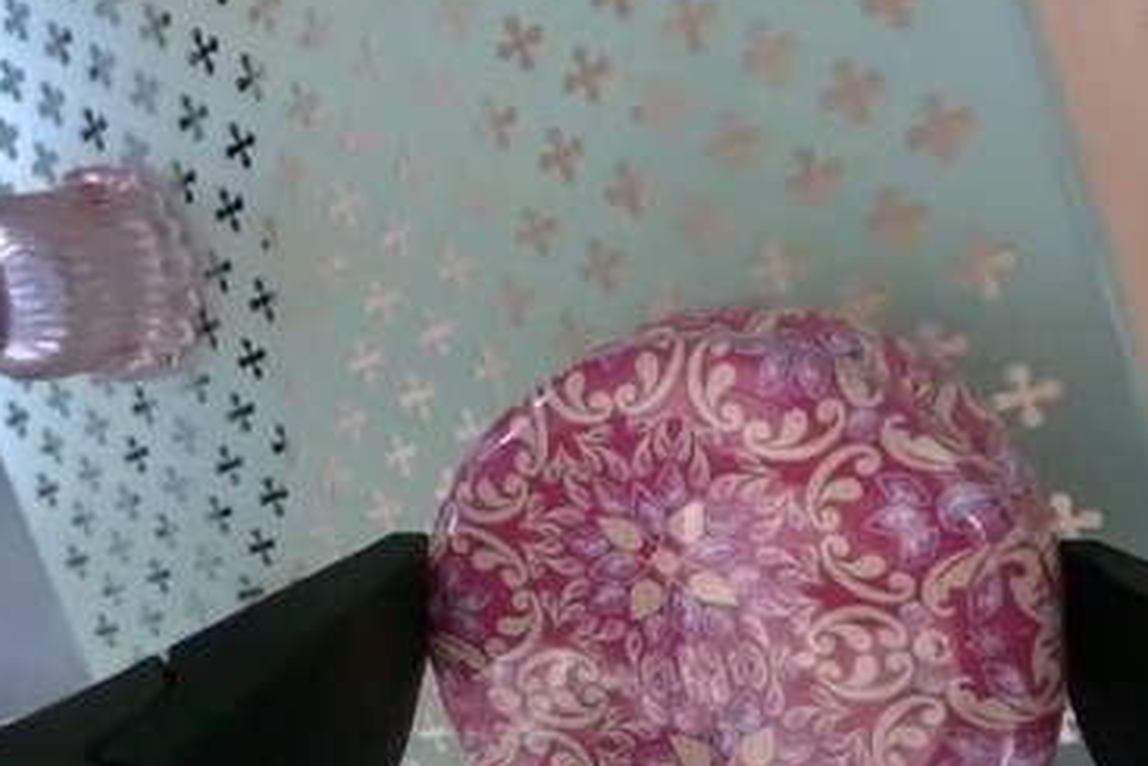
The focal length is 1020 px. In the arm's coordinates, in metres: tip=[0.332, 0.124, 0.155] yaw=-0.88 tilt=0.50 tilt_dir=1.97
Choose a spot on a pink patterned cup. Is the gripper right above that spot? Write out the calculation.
Pink patterned cup: pixel (749, 611)
Spot straight below the gripper: (738, 580)
Error right in the picture: about 0.005 m
Error up in the picture: about 0.002 m
Picture right, in the arm's axes = (cos(yaw), sin(yaw)) = (cos(-0.88), sin(-0.88)) = (0.637, -0.771)
Picture up, in the arm's axes = (-sin(yaw), cos(yaw)) = (0.771, 0.637)
Move = error right * picture right + error up * picture up = 0.005 * (0.637, -0.771) + 0.002 * (0.771, 0.637) = (0.005, -0.003) m
New position = tip + move = (0.332, 0.124) + (0.005, -0.003) = (0.337, 0.121) m
Length of the move = sqrt(0.005^2 + (-0.003)^2) = 0.006 m
Lined up (within 0.02 m)? 0.006 < 0.02, so yes
